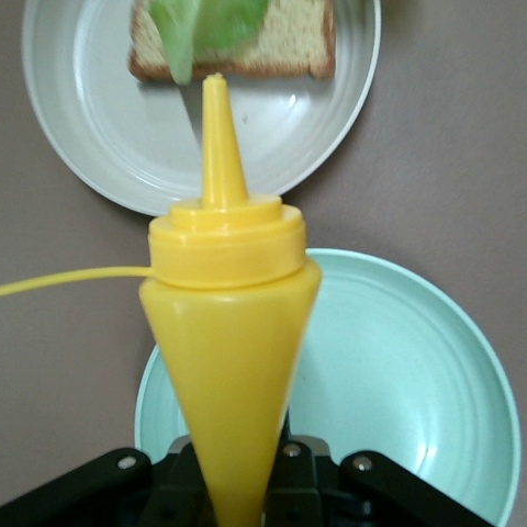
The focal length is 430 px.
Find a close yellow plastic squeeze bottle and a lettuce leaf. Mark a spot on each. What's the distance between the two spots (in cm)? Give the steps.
Close yellow plastic squeeze bottle: pixel (230, 293), depth: about 8.0 cm
Lettuce leaf: pixel (192, 26), depth: about 19.8 cm
Difference across the image: about 12.2 cm
Depth difference = 19.8 - 8.0 = 11.8 cm
Straight-line distance = sqrt(difference across the image^2 + depth difference^2) = sqrt(12.2^2 + 11.8^2) = 17.0 cm
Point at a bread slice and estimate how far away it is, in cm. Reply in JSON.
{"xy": [295, 43], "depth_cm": 22.2}
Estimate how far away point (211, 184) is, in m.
0.08
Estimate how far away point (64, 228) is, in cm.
26.5
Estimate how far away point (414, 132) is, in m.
0.24
